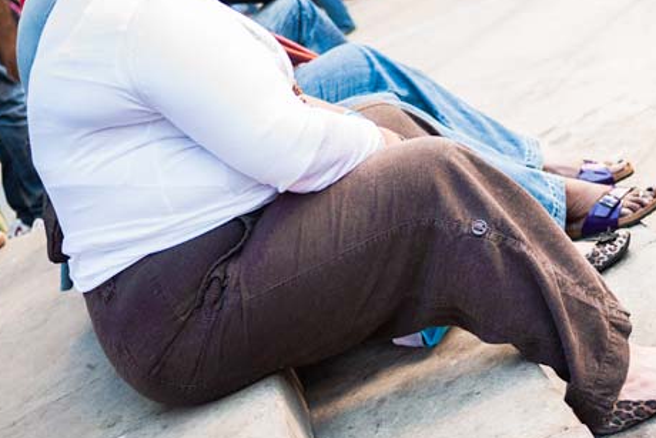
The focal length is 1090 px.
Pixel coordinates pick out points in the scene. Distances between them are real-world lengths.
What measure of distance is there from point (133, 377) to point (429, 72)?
178 inches

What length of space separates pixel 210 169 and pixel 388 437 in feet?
2.13

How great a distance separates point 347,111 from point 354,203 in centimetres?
49

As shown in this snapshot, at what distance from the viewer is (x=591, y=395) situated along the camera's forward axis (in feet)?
7.06

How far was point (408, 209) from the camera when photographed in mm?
2114

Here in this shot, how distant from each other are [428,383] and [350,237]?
0.43 metres

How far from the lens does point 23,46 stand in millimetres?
2928

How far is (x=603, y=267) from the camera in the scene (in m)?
2.94

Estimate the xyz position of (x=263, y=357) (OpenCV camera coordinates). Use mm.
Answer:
(-129, 279, 2247)

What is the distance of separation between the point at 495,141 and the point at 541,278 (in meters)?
1.18

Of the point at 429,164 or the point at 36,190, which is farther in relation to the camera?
the point at 36,190

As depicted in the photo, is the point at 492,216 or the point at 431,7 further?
the point at 431,7

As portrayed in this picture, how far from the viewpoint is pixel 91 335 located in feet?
10.1

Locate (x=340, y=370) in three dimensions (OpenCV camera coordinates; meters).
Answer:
(0.03, 0.36, 2.65)

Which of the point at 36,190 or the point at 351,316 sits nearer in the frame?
the point at 351,316

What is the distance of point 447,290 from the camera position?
7.09ft

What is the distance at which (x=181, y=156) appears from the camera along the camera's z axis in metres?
2.18

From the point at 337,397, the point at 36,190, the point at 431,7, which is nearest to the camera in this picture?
the point at 337,397

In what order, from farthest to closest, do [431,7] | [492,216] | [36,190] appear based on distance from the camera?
[431,7]
[36,190]
[492,216]

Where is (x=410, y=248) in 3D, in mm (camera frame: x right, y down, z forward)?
(161, 59, 2140)

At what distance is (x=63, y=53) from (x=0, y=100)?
2.83 m

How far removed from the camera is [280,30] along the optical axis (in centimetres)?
419

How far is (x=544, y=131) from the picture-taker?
4.50 m
